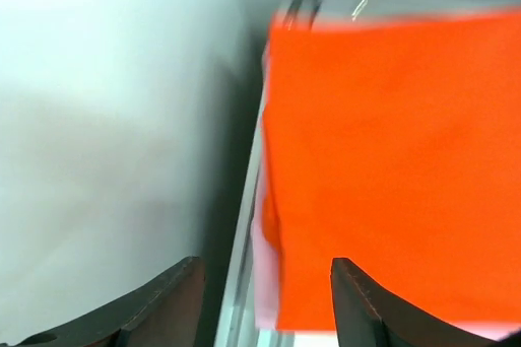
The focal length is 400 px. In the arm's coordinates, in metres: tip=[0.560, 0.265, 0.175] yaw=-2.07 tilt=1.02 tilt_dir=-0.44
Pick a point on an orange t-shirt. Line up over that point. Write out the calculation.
Orange t-shirt: pixel (435, 148)
Spot straight below the gripper: (289, 269)
Offset right in the image ≈ 0.090 m
Offset up in the image ≈ 0.071 m
Image right, in the arm's axes = (cos(yaw), sin(yaw)) = (cos(-2.07), sin(-2.07)) = (-0.479, -0.878)
Image up, in the arm's axes = (-sin(yaw), cos(yaw)) = (0.878, -0.479)
Move = offset right · image right + offset up · image up = 0.090 · (-0.479, -0.878) + 0.071 · (0.878, -0.479) = (0.019, -0.113) m
Goal = tip + move = (0.560, 0.265) + (0.019, -0.113) = (0.579, 0.152) m
Distance to move = √(0.019² + (-0.113)²) = 0.115 m
Lined up before moving (within 0.02 m)? 0.115 ≥ 0.02, so no
